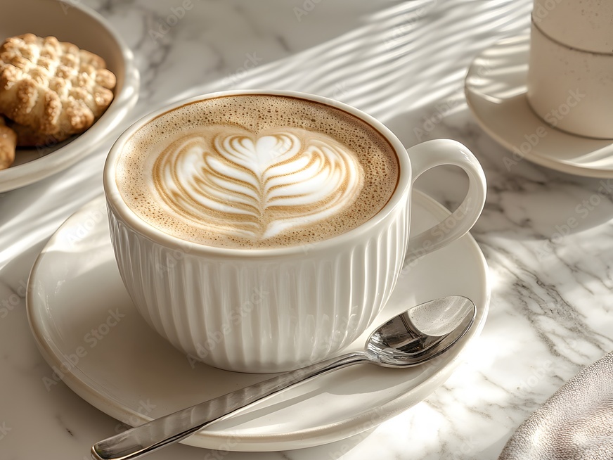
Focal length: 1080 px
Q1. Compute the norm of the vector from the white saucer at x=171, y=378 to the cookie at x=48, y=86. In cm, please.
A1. 17.4

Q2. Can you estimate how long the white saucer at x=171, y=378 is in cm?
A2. 14.1

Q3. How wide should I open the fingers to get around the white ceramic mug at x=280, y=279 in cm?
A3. 11.1

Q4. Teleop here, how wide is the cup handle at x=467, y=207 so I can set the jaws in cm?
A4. 2.5

